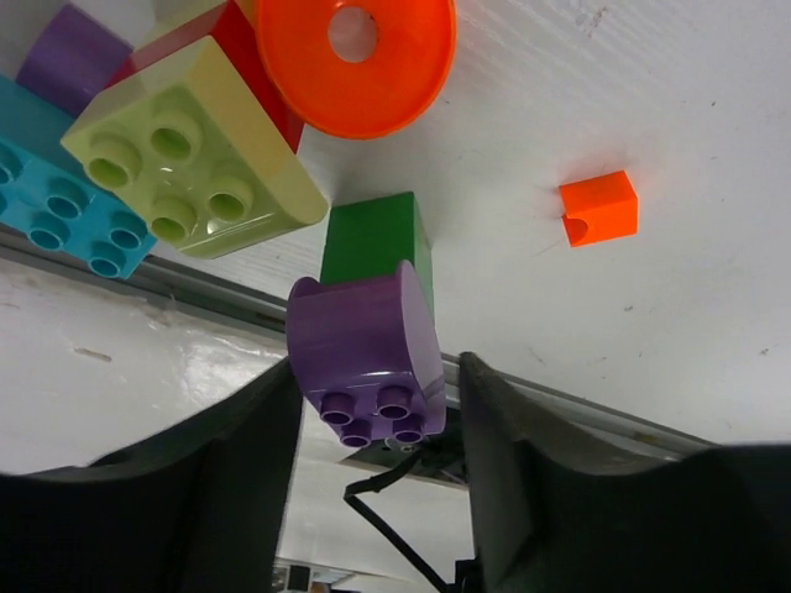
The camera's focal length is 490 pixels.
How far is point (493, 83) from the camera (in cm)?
14.2
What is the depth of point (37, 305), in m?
0.222
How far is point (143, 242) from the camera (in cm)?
13.6
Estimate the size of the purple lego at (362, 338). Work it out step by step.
Real size ≈ 4.7 cm
Endpoints: (353, 281), (378, 439)
Size in pixels = √((378 − 353)² + (439 − 281)²) = 160 px
